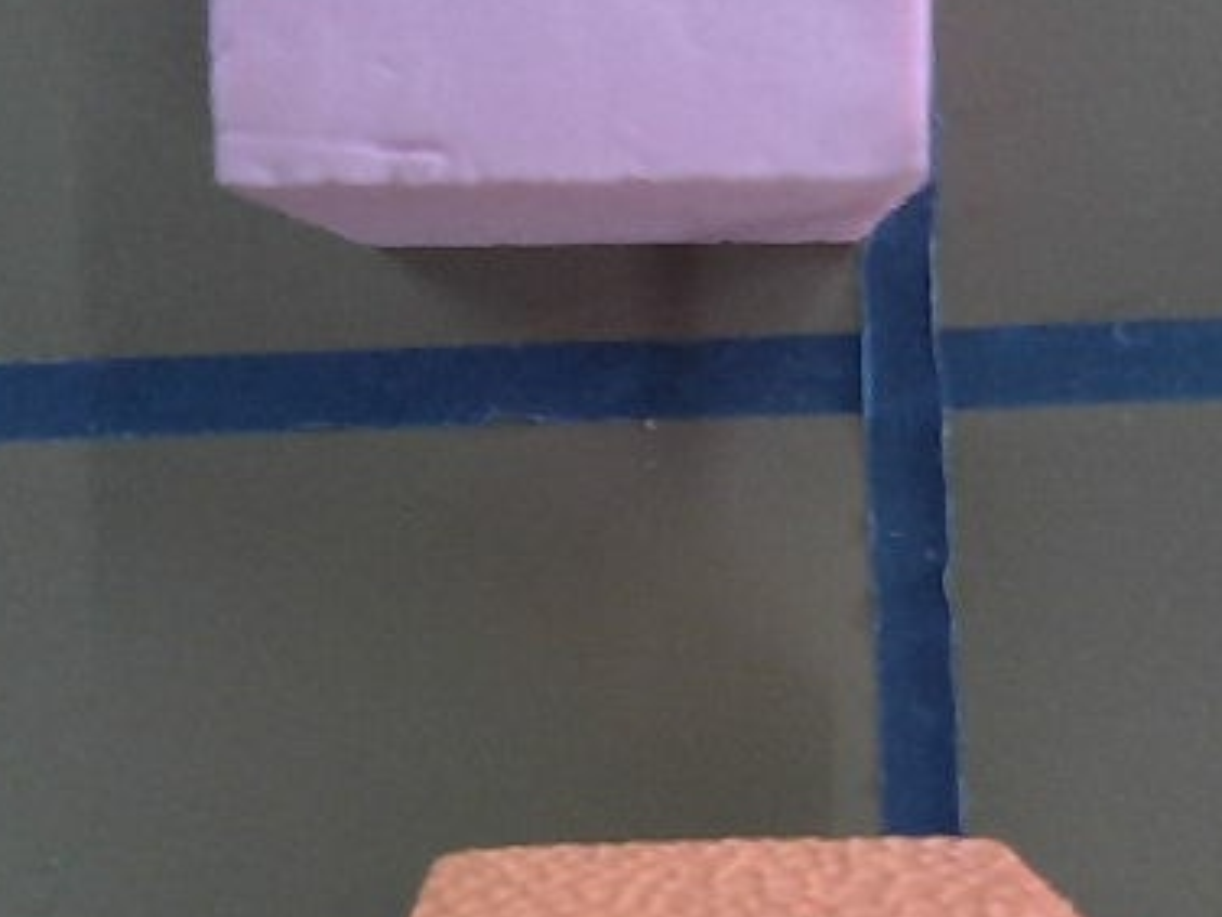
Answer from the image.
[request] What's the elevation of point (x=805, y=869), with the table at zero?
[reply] about 46 millimeters
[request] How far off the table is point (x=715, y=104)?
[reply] about 65 millimeters
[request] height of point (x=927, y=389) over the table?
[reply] about 0 millimeters
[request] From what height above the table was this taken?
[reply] about 185 millimeters
